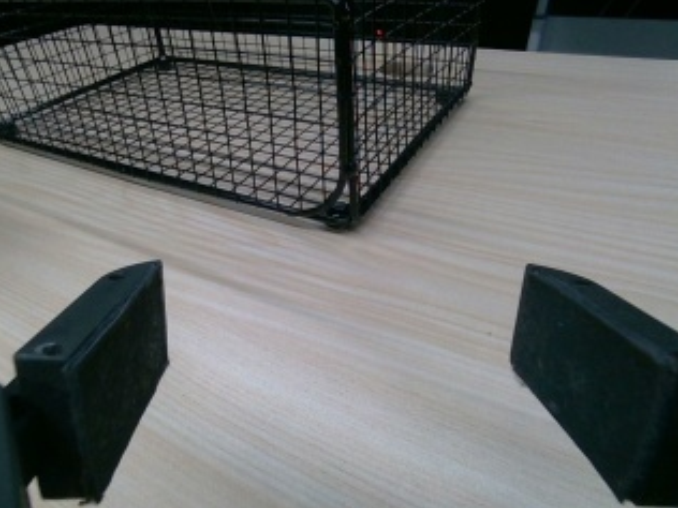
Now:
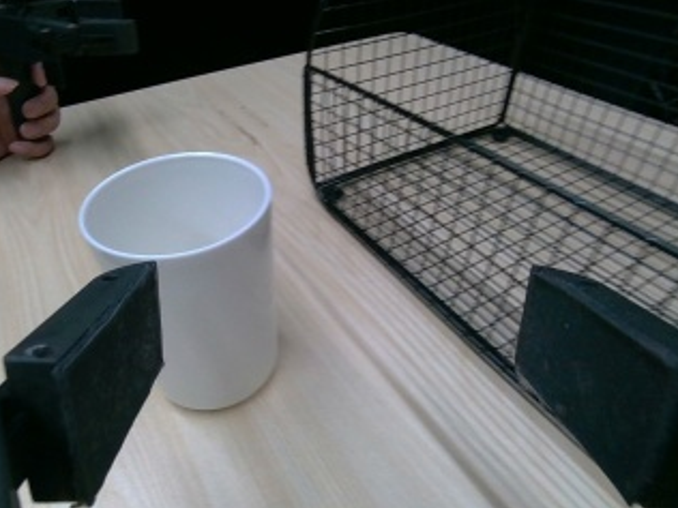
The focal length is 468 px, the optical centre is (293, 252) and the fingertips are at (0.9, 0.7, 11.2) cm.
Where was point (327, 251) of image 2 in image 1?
[3, 167]
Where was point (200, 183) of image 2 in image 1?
out of view
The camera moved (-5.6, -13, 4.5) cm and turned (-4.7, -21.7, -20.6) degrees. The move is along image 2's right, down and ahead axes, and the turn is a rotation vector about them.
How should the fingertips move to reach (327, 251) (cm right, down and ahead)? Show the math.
Match in image 1: (3, 167)
Lens distortion: small
Without the rotation = (3, 167) rotated by (4.7, 21.7, 20.6) degrees = (250, 83)
Shift in y = 83 − 251 = -168 px
Pixels from centre = 83 − 252 = -169 px
Depth = (focal length × move down − pixels from centre × move ahead) ÷ shift = (468 × (-13) − (-169) × 4.5) ÷ (-168) = (-6084 − (-760.5)) ÷ (-168) = -5323.5 ÷ (-168) = 31.7 cm
Right of the camera = (x − centre x) × depth ÷ focal length = (327 − 293) × 31.7 ÷ 468 = 2.3 cm
Down from the camera = (y − centre y) × depth ÷ focal length = (251 − 252) × 31.7 ÷ 468 = -0.1 cm
From the fingertips = (right, down, depth) − fingertips = (2.3, -0.1, 31.7) − (0.9, 0.7, 11.2) = (1.4, -0.8, 20.5) cm
If I closed now, would that point be between the fingertips? no
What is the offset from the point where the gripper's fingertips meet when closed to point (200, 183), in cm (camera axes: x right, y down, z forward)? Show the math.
Match in image 1: out of view, so can't triangulate
Estimated depth ≈ 21.3 cm
Right of the camera = (x − centre x) × depth ÷ focal length = (200 − 293) × 21.3 ÷ 468 = -4.2 cm
Down from the camera = (y − centre y) × depth ÷ focal length = (183 − 252) × 21.3 ÷ 468 = -3.1 cm
From the fingertips = (right, down, depth) − fingertips = (-4.2, -3.1, 21.3) − (0.9, 0.7, 11.2) = (-5.1, -3.8, 10.1) cm
If I closed now, would that point be between the fingertips? no
